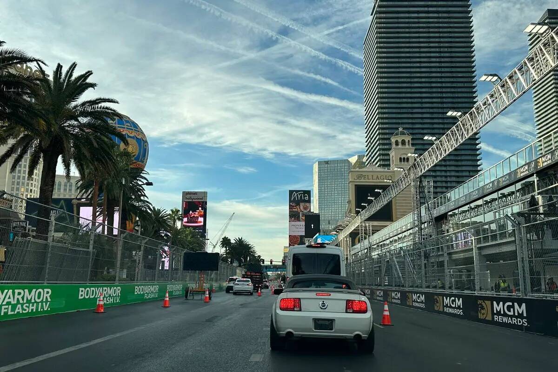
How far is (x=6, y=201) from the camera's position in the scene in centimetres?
1691

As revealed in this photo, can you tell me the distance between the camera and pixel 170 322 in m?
13.4

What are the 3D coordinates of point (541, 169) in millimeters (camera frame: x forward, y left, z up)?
(36344, -19180, 1206)

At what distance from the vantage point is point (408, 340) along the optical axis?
1062 cm

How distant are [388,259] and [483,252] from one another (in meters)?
13.5

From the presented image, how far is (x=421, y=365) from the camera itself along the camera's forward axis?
7.32 meters

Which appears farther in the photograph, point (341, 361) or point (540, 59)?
point (540, 59)

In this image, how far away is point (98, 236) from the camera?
64.2 feet

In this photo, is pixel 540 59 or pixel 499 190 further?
pixel 499 190

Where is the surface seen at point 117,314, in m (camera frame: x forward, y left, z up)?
(15.99, 5.18, -4.13)

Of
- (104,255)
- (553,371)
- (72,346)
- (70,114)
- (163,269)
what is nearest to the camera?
(553,371)

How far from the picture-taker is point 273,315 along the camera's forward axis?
8266 millimetres

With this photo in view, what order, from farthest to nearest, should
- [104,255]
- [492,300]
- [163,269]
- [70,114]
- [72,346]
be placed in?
[163,269], [70,114], [104,255], [492,300], [72,346]

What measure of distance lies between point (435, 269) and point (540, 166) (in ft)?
68.1

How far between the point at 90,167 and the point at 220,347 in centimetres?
2363

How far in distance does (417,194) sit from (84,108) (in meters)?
26.4

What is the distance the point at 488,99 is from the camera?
27719 millimetres

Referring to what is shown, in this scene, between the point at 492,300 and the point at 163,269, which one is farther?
the point at 163,269

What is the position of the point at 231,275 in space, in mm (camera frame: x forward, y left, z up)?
(69812, 6690, -12564)

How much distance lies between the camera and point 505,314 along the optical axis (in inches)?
547

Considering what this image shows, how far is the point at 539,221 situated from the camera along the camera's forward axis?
12.6 m

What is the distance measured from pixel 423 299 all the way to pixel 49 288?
592 inches

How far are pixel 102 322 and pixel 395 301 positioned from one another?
18.6 metres
